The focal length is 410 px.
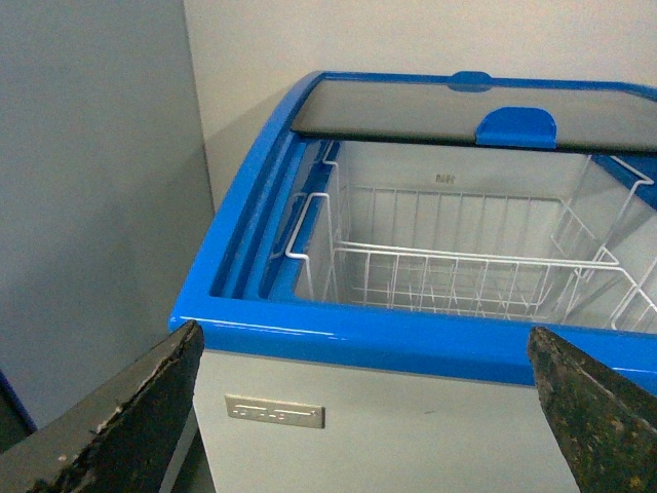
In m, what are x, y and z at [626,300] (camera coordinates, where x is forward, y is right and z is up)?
(0.520, 0.383, -0.062)

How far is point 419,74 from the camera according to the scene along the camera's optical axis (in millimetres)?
713

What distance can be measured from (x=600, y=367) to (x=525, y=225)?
2.458ft

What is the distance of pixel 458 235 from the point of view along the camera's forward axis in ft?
2.569

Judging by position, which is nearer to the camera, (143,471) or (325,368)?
(143,471)

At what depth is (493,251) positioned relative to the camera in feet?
2.596

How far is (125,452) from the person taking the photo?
0.226ft

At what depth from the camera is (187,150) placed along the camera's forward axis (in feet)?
2.496

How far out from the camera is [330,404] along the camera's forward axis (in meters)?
0.272

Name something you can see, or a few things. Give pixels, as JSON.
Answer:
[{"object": "grey panel", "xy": [92, 204]}]

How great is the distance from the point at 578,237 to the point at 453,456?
529mm

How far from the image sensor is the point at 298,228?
0.399 metres

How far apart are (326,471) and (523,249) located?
2.063ft

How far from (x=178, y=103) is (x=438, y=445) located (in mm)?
681

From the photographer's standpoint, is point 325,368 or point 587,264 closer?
point 325,368

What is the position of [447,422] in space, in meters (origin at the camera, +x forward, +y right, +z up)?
(0.265, 0.077, -0.110)

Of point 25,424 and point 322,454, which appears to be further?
point 25,424

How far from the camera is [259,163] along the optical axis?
0.385m
